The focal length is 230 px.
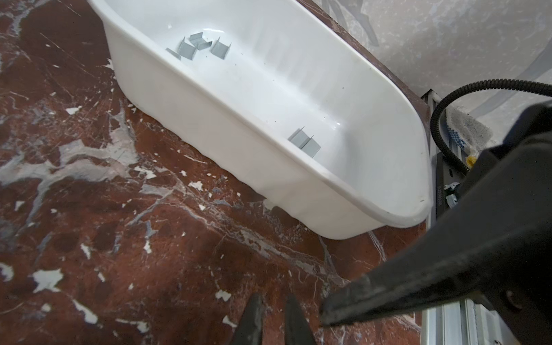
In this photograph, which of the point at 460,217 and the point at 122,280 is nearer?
the point at 460,217

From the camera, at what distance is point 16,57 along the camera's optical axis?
14.3 cm

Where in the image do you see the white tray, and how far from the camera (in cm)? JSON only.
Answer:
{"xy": [230, 121], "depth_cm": 11.9}

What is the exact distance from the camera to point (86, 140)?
0.138 metres

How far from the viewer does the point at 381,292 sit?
6.5cm

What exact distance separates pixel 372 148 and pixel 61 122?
251mm

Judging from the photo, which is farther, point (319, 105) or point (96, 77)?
point (319, 105)

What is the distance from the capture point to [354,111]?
0.811 ft

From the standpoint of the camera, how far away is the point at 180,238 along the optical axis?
135 mm

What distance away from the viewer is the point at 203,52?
0.722ft

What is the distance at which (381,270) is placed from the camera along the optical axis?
6.7cm

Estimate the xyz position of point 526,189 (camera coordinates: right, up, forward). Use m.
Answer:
(0.066, -0.004, 0.061)

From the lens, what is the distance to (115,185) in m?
0.133

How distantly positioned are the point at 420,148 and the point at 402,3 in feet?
1.313

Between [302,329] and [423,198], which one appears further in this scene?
[423,198]

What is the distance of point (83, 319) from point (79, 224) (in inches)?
1.68

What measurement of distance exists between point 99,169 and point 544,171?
189 mm

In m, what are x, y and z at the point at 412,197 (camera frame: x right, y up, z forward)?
(0.096, -0.017, 0.162)
